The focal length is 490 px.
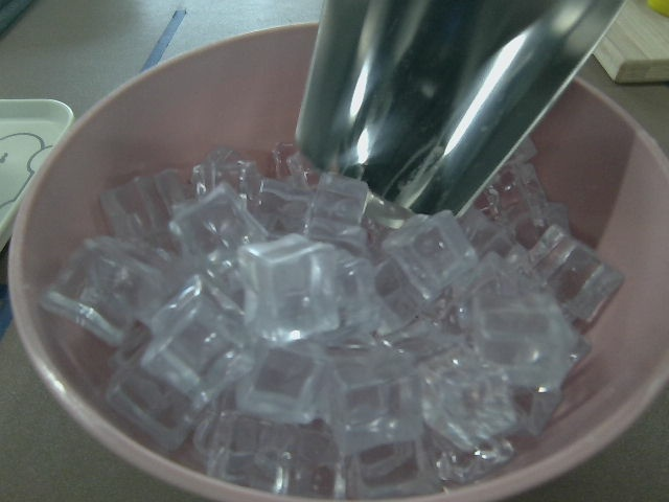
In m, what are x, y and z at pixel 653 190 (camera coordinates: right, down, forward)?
(0.101, -0.020, 0.154)

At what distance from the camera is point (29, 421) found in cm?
20.1

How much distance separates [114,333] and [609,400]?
133 mm

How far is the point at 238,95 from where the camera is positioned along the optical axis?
22.0cm

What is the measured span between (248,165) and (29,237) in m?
0.096

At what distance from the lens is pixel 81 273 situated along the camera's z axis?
14.6 centimetres

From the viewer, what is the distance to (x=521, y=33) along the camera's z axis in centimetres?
14.8

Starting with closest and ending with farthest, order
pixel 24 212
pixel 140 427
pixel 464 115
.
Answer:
pixel 140 427, pixel 24 212, pixel 464 115

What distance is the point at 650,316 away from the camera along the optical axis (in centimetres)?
13.7

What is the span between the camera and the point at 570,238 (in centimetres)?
17.2

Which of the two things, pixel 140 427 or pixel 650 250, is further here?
pixel 650 250

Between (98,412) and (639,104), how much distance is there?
377 millimetres

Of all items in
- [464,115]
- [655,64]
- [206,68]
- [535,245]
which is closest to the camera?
[464,115]

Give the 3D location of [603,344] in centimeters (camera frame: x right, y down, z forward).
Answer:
(8.2, 2.8, 14.9)

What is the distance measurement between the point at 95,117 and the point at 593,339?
188 mm

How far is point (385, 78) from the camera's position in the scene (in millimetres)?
166

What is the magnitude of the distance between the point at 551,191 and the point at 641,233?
0.051 m

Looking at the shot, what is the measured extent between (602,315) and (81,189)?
18.1cm

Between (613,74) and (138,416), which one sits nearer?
(138,416)

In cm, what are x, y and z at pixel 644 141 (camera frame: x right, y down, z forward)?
(10.1, -3.7, 15.9)

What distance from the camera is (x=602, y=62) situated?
0.367 metres

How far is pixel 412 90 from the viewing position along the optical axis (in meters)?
0.164

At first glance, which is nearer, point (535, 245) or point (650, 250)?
point (650, 250)
